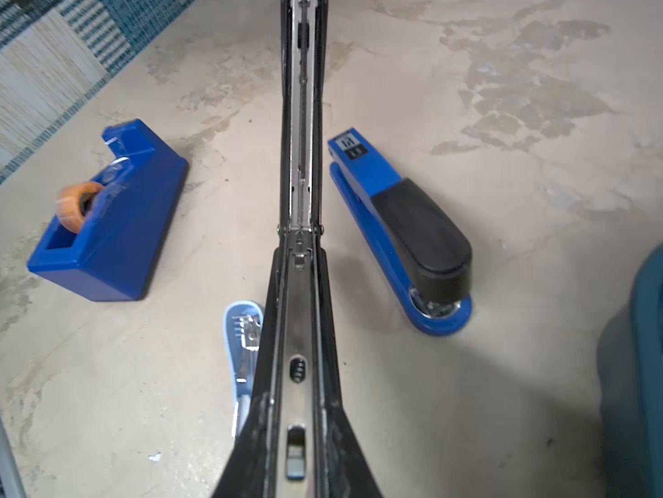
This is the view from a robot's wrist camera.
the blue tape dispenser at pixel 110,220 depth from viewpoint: 22.3 cm
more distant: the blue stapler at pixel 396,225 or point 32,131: point 32,131
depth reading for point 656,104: 23.0 cm
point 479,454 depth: 16.2 cm
